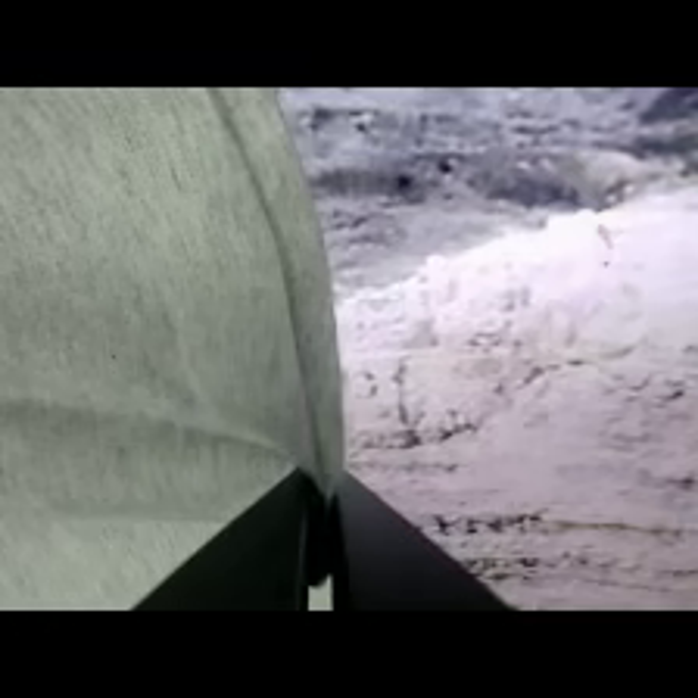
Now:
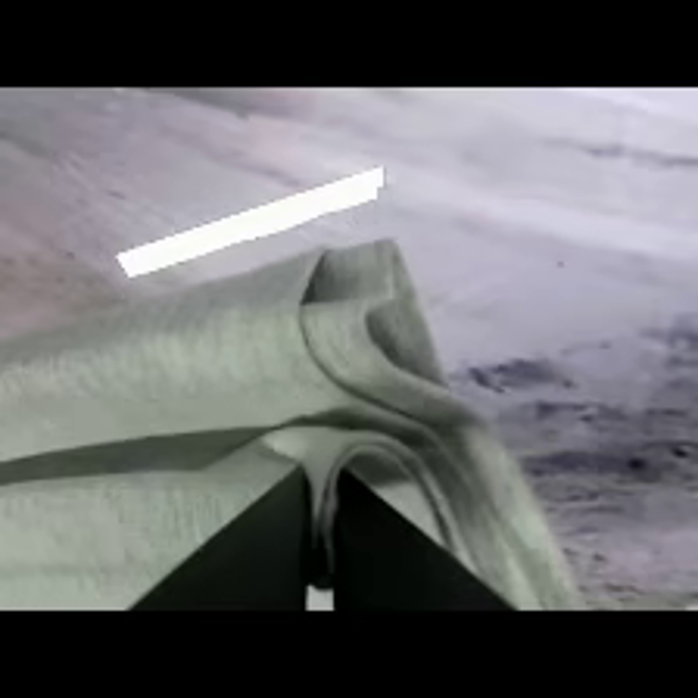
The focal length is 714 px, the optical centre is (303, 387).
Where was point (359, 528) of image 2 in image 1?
on the gripper
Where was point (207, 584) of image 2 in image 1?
on the gripper
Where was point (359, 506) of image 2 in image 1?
on the gripper
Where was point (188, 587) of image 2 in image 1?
on the gripper
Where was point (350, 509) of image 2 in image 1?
on the gripper
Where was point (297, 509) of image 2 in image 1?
on the gripper
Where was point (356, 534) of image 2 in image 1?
on the gripper
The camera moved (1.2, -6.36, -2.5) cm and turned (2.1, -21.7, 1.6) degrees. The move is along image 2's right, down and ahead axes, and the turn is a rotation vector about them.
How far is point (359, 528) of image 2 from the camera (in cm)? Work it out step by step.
Same point in image 1: it moves with the camera, so can't triangulate
Estimated depth ≈ 12.7 cm
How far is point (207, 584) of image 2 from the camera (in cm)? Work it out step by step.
Same point in image 1: it moves with the camera, so can't triangulate
Estimated depth ≈ 10.4 cm
